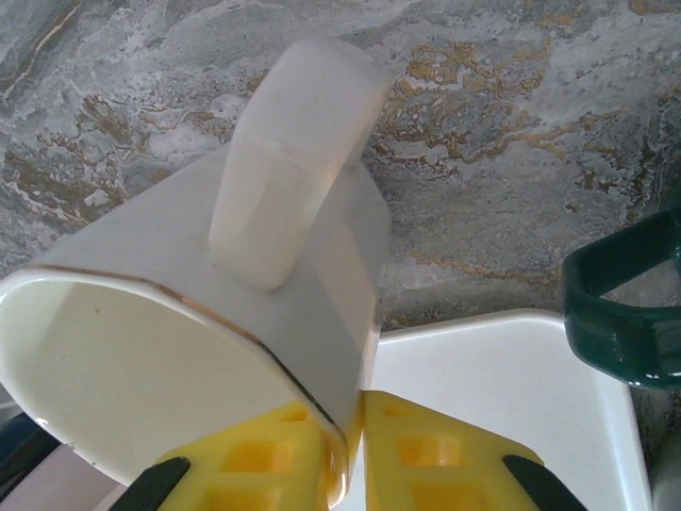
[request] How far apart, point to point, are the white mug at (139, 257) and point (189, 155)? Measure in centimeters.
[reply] About 14.1 centimeters apart.
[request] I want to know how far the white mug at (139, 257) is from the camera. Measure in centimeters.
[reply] Estimated at 7.0 centimeters.
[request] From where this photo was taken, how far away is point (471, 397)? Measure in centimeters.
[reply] Close to 18.7 centimeters.
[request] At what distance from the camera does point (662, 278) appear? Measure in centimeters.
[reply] 15.6 centimeters.
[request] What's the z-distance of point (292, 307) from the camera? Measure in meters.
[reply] Roughly 0.075 meters from the viewpoint.
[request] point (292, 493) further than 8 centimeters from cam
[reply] no
